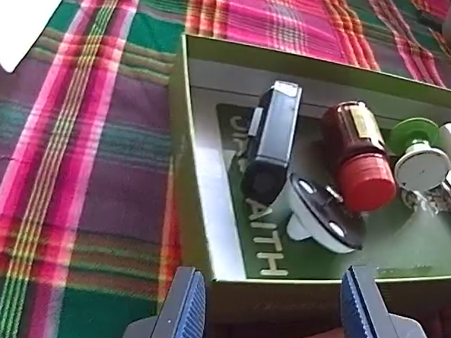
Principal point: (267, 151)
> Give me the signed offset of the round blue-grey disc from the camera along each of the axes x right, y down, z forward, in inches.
(0.9, 1.0, 7.9)
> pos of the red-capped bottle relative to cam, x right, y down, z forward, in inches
(1.8, -0.1, 9.3)
